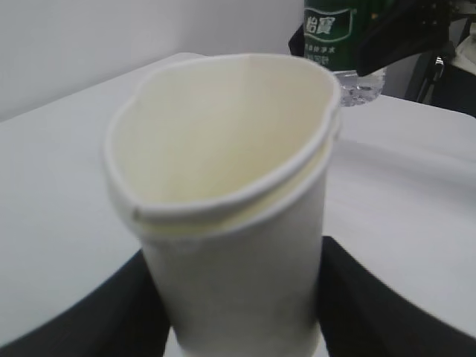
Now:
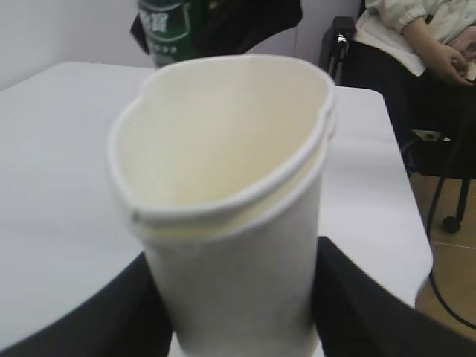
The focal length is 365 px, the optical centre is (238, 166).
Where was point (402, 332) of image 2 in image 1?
on the gripper
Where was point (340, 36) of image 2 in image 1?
[438, 58]
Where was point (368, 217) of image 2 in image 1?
[457, 228]
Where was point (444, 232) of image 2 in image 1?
out of view
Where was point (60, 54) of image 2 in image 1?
[180, 45]
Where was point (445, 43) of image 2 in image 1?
out of view
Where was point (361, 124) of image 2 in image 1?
[456, 145]
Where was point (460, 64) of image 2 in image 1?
out of view
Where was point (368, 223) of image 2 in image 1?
[456, 233]
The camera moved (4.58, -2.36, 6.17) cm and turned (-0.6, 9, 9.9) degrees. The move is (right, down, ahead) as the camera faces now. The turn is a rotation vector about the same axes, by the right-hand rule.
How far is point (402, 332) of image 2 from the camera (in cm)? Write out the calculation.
In image 1: it moves with the camera, so can't triangulate
Depth by eye ~ 6.7 cm
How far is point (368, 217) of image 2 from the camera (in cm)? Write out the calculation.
In image 1: (457, 228)
Lens distortion: small
With the camera's turn undone = (457, 228) rotated by (0.6, -9, -9.9) degrees = (391, 189)
Disparity in y = 189 - 217 = -28 px
Pixels from centre = 189 - 166 = 23 px
Depth = (focal length * move down - pixels from centre * move ahead) / disparity = (365 * (-2.36) - 23 * 6.17) / (-28) = (-861.4 - 141.91) / (-28) = -1003.31 / (-28) = 35.8 cm
